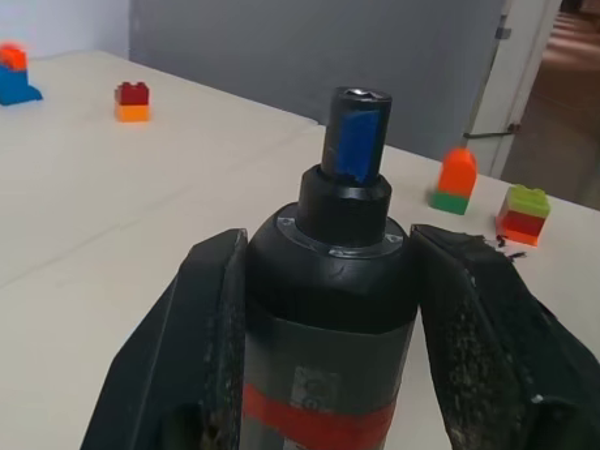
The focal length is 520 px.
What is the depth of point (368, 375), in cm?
9.2
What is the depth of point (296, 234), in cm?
9.4
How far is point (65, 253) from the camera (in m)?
0.350
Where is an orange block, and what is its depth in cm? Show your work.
Position in the image: (459, 172)
Edges: (454, 194), (465, 148)
Apparent span = sqrt((465 - 454)**2 + (194 - 148)**2) = 47 px
Real span ~ 4.4 cm
Depth = focal length * real span / apparent span = 520 * 4.4 / 47 = 48.7 cm
